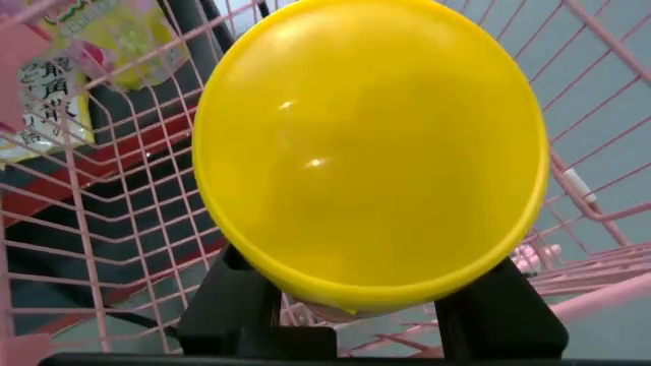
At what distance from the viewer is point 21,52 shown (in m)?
0.263

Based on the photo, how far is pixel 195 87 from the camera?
47.6 centimetres

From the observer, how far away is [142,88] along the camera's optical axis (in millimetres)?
482

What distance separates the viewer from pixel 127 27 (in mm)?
414

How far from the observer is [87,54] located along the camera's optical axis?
42.8 cm

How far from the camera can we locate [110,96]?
1.596 feet

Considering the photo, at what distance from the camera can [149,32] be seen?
1.397 ft

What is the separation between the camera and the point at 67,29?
402mm

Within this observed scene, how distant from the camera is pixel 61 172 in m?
0.457

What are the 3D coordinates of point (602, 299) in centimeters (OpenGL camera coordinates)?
(11.0, -4.4, -13.4)

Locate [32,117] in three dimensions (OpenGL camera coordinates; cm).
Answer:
(-40.2, 9.8, -46.2)
